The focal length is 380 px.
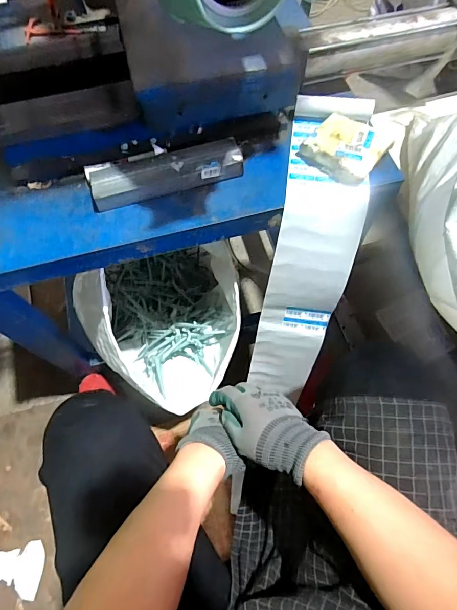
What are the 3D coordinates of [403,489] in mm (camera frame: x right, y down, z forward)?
(184, 194, 398)

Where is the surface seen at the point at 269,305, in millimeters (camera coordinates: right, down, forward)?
(64, 0, 595)

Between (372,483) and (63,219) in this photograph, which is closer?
(372,483)

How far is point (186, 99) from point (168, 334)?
0.477 metres

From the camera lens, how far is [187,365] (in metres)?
0.821

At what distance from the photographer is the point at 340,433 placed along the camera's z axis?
44.2 centimetres

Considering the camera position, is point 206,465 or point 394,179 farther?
point 394,179

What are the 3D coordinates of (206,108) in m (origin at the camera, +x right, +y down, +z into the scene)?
(-0.027, -0.248, 0.478)

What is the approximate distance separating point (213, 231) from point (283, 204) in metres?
0.101

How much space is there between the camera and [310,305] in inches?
23.27

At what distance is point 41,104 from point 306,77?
0.372 metres

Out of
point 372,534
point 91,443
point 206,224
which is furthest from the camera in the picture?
point 206,224

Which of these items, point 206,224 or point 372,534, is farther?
point 206,224

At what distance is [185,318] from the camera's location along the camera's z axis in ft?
2.748

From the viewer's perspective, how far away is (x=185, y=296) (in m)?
0.921

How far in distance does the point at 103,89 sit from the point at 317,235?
33.4 centimetres

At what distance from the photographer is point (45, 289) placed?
1219 millimetres

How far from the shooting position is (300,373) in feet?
2.301

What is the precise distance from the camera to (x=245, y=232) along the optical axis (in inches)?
20.83

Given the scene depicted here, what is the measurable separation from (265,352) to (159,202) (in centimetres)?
31.5

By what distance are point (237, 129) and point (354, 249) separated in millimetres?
245

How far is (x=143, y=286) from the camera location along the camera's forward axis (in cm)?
94.9

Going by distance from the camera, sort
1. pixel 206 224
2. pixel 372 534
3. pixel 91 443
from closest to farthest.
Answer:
pixel 372 534
pixel 91 443
pixel 206 224
